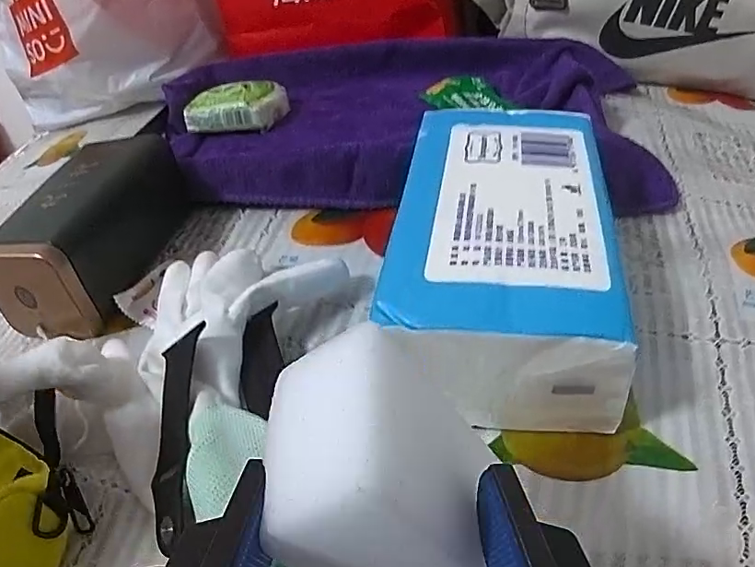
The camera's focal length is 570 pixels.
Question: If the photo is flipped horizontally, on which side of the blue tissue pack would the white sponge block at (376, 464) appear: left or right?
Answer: right

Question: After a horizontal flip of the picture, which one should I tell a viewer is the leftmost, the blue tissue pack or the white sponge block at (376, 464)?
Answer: the blue tissue pack

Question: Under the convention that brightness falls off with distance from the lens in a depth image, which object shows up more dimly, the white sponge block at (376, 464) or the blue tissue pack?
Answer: the blue tissue pack

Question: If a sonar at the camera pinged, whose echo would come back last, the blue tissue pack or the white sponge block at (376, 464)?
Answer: the blue tissue pack

